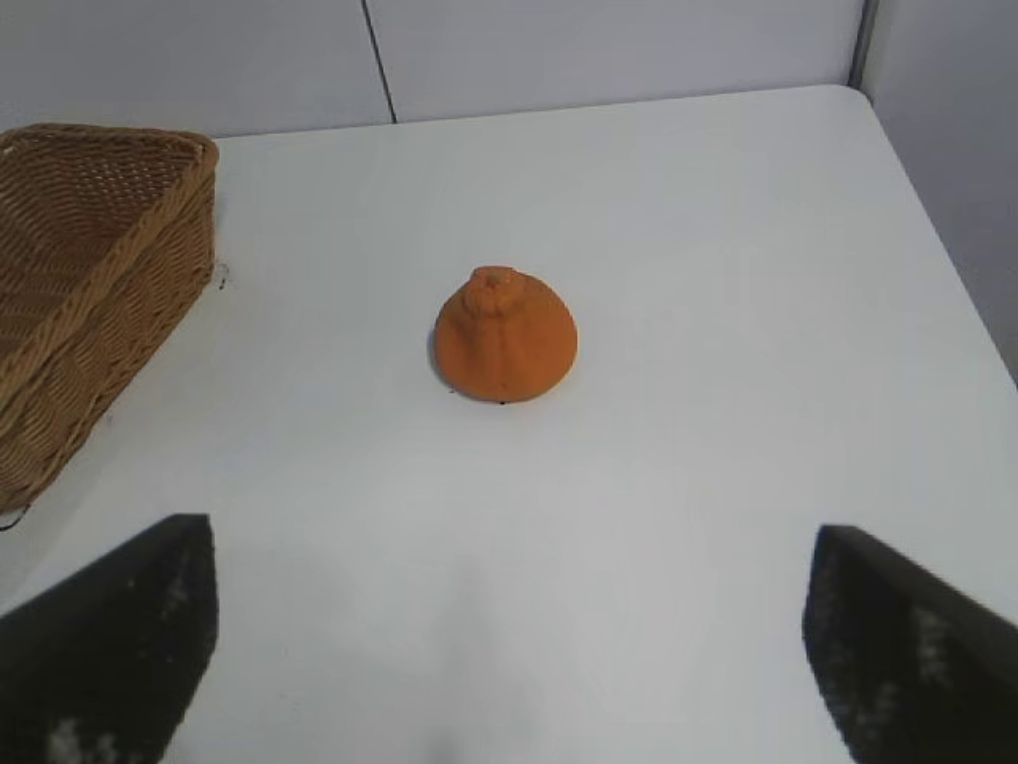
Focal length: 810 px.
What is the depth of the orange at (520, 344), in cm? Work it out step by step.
Physical size ≈ 9.4 cm
Endpoints: (439, 312), (572, 365)
Size in the image = √((572 − 439)² + (365 − 312)²) = 143 px
Distance = focal length × physical size / size in the image = 810 × 9.4 / 143 = 53.2 cm
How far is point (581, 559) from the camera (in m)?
0.438
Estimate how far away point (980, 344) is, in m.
0.518
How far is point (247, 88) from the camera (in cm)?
73.6
